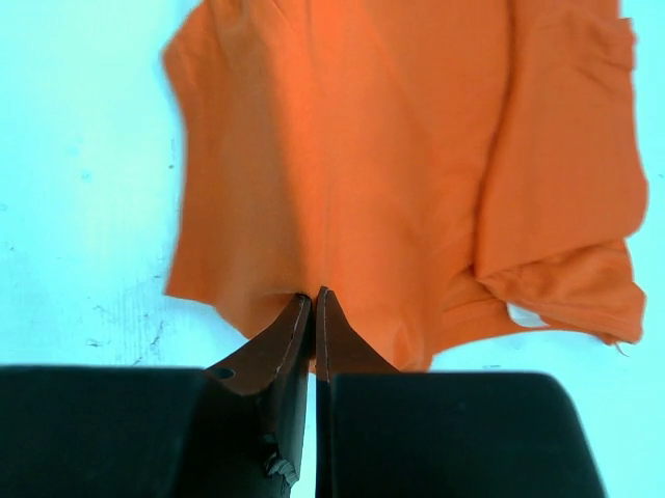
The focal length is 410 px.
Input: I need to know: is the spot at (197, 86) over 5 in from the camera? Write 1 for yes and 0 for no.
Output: 1
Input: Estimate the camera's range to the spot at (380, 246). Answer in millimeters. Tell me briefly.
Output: Measured from the camera, the spot at (380, 246) is 251 mm away.
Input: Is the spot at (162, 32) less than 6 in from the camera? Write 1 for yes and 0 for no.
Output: 0
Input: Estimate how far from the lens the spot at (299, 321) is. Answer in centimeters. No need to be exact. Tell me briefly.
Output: From the viewpoint of this photo, the spot at (299, 321) is 11 cm away.
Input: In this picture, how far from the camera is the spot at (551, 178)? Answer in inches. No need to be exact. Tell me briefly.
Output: Looking through the camera, the spot at (551, 178) is about 11 in away.
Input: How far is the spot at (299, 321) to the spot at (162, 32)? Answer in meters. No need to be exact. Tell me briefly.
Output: Measured point to point, the spot at (299, 321) and the spot at (162, 32) are 0.22 m apart.
